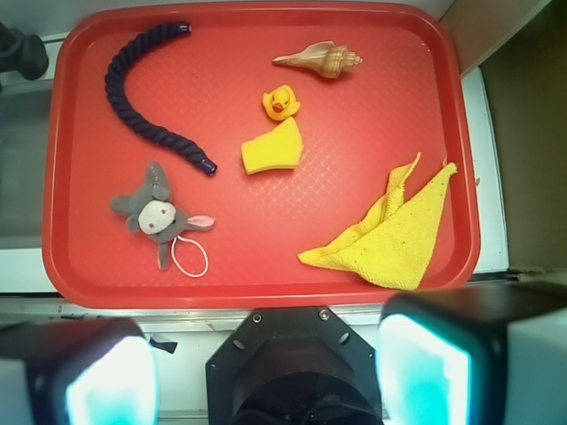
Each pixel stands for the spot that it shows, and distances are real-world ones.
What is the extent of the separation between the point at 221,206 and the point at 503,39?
29.3 centimetres

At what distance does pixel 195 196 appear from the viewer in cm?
28.1

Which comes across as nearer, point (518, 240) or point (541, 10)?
point (541, 10)

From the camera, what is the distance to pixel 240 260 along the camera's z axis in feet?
0.915

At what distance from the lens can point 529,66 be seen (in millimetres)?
260

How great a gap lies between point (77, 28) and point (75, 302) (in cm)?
27.1

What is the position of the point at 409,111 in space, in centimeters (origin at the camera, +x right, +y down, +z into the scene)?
(12.6, -10.1, 30.2)

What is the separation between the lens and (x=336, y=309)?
0.921 ft

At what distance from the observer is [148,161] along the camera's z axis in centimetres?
28.1

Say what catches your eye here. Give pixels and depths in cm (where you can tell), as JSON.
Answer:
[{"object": "red tray", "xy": [265, 257], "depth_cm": 28.1}, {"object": "blue rope", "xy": [119, 96]}, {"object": "grey plush toy", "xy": [154, 213], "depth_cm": 24.3}]

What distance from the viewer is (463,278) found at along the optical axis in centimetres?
28.0

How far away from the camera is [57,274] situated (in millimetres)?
255

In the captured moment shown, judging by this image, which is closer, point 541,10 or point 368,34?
point 541,10

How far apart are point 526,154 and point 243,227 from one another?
27.7cm

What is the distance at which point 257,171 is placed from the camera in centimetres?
26.6

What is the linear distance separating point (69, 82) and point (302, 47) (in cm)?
23.6

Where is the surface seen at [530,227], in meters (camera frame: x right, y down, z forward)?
(0.235, 0.014, 0.277)
